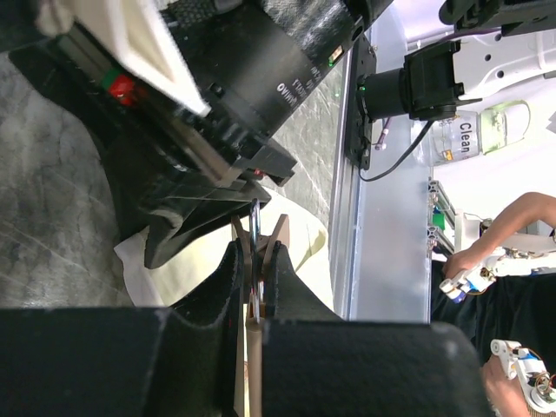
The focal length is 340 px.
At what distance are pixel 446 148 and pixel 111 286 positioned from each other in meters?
0.685

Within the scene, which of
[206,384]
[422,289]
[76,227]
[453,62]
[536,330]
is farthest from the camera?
[536,330]

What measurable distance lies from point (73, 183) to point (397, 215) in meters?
0.562

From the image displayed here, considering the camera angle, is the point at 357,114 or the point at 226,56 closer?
the point at 226,56

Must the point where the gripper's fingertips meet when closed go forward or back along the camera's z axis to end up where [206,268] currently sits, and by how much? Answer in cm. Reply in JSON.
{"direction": "forward", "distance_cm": 10.0}

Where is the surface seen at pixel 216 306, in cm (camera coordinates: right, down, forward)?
(-1.4, 2.3, 8.0)

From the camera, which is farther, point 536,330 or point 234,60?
point 536,330

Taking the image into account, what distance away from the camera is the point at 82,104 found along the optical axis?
0.110 meters

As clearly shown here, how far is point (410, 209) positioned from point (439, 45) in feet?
1.250

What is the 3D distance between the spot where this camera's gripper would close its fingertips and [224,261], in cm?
3.4

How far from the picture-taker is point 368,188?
1.702 ft

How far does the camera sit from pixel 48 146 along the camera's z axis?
0.556 feet

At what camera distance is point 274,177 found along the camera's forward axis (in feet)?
0.544

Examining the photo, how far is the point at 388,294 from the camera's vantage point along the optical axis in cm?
57.9

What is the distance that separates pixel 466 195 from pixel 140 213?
5.206ft

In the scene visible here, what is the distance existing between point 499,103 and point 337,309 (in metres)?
0.541

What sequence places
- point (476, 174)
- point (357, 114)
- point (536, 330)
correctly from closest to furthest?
point (357, 114) < point (536, 330) < point (476, 174)

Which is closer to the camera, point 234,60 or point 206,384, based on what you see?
point 206,384

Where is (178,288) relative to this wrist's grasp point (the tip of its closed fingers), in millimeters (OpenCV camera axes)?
(-60, 35, 79)

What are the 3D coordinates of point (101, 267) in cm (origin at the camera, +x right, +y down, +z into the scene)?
(-9.8, 3.2, 18.9)

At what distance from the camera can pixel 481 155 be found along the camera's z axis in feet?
2.249

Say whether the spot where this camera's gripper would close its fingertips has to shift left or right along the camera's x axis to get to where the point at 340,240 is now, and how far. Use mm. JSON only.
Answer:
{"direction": "right", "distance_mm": 87}

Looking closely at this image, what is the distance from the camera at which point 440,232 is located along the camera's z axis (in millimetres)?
845

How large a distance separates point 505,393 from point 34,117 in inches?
24.16

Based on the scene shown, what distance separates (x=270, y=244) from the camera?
0.140 meters

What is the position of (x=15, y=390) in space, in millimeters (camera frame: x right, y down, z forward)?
(-23, 15, 29)

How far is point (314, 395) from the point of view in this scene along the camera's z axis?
29 mm
